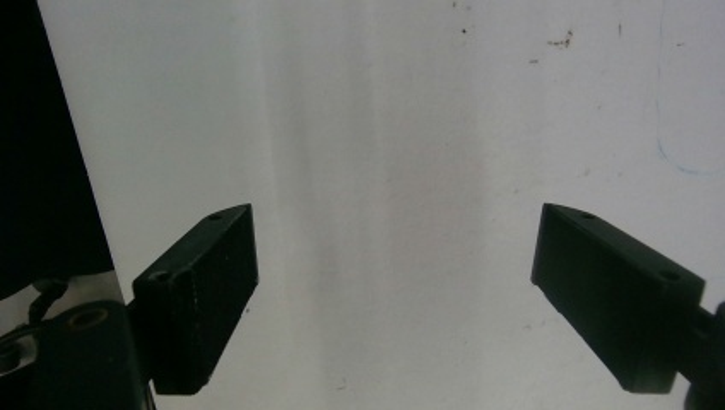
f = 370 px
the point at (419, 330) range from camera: 0.215 meters.
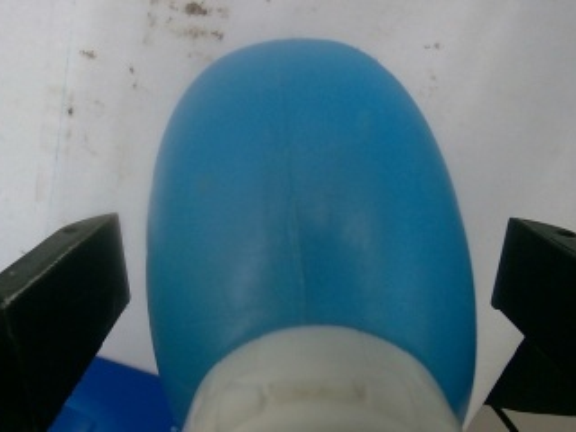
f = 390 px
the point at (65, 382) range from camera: 0.072 meters.
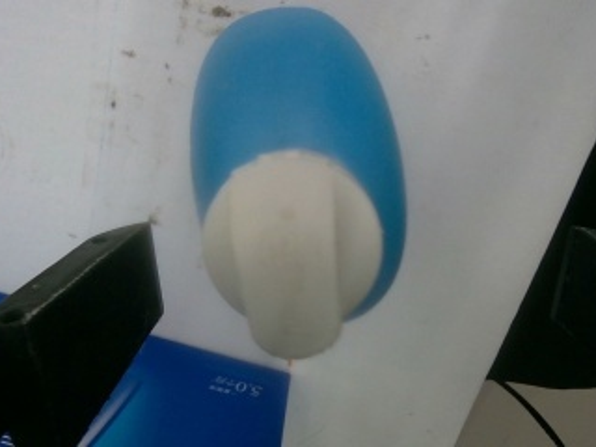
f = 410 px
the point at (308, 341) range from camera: 0.069 meters.
